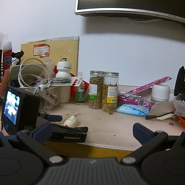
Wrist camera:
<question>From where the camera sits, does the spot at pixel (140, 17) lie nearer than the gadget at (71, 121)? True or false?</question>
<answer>false</answer>
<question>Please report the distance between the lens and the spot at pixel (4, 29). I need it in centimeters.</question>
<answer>76.9 centimeters</answer>
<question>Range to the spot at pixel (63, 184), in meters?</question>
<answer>0.038 meters</answer>
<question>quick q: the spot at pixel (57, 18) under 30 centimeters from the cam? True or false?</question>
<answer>false</answer>
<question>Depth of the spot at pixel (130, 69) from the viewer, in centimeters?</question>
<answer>61.0 centimeters</answer>
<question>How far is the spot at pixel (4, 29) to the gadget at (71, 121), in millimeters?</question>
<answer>1029 millimeters</answer>
